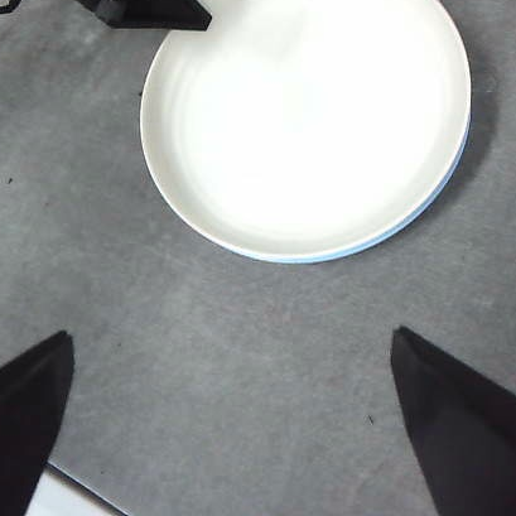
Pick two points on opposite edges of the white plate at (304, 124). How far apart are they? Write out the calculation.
Actual span ~ 21.0 cm
Edge pixels: (141, 107), (468, 107)
Apparent span = 468 - 141 = 327 px
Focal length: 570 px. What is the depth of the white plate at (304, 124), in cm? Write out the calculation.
Depth = focal length * actual span / apparent span = 570 * 21.0 / 327 = 36.6 cm
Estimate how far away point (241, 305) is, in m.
0.35
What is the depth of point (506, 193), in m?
0.34
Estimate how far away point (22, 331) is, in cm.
39.1
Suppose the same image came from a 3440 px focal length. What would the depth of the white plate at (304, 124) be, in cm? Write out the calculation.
Depth = focal length * actual span / apparent span = 3440 * 21.0 / 327 = 220.9 cm
